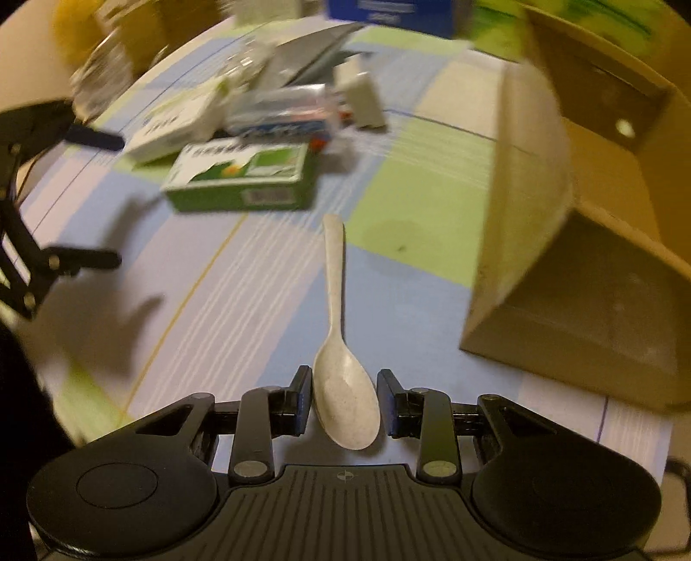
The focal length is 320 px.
The estimated depth of point (201,81) from the camera is 35 centimetres.
Straight-line distance, point (242,146) to point (375,309): 16 centimetres.
Along the optical axis, point (375,309) lies beyond point (495,260) by 5 centimetres.
Point (495,260) and point (577,228) sit about 8 centimetres from each other.
Point (451,213) lies at roughly 23 centimetres from the camera.
Relative to the camera, point (199,133) sits at a depth of 22 centimetres.
